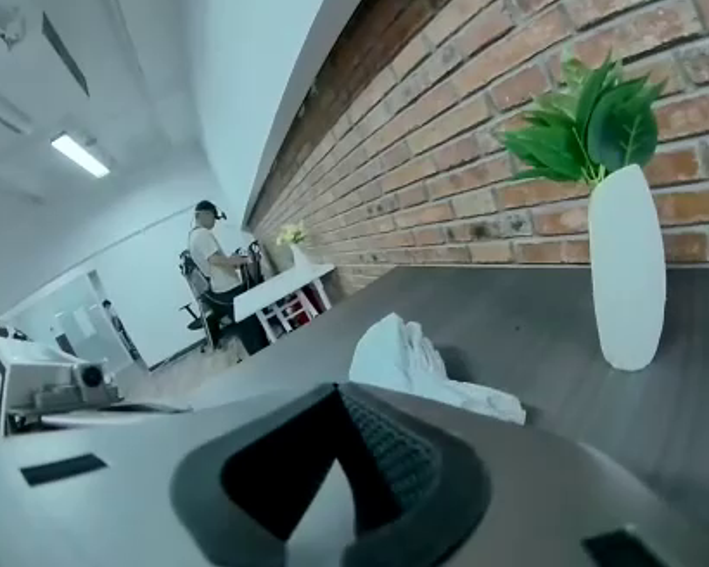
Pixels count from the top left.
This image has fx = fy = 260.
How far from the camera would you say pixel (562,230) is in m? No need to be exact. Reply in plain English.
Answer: 0.41 meters, roughly.
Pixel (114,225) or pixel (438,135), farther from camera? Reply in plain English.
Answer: pixel (114,225)
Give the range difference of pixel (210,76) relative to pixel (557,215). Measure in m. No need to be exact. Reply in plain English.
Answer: Pixel (210,76) sits 0.92 meters further back.
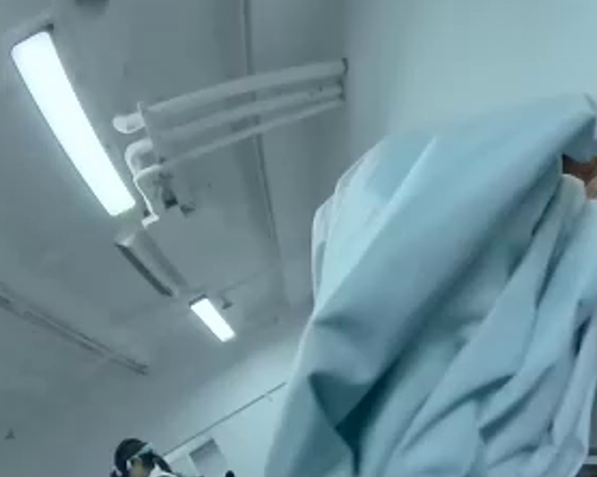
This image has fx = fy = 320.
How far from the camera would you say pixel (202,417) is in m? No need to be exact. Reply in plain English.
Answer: 4.57 meters, roughly.
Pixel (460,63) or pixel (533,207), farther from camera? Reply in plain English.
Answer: pixel (460,63)
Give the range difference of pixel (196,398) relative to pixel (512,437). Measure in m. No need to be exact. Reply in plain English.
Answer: Pixel (196,398) sits 4.70 meters further back.
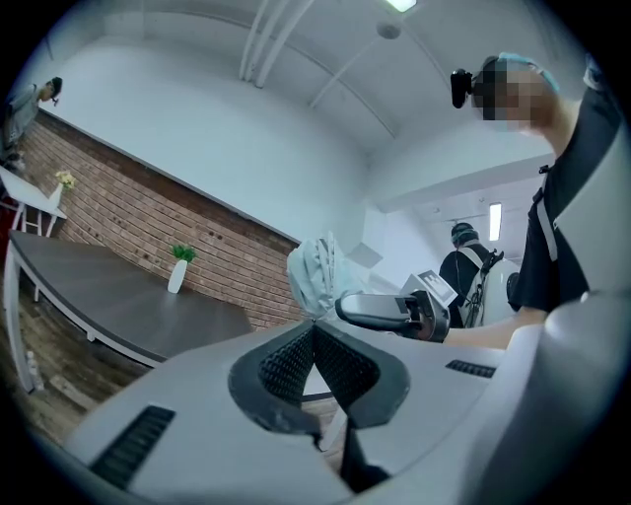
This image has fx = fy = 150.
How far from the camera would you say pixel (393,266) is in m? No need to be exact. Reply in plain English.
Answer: 2.07 meters, roughly.
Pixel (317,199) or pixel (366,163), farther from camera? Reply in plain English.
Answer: pixel (366,163)
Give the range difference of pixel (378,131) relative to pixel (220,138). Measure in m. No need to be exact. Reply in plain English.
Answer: Pixel (378,131) sits 0.71 meters further back.
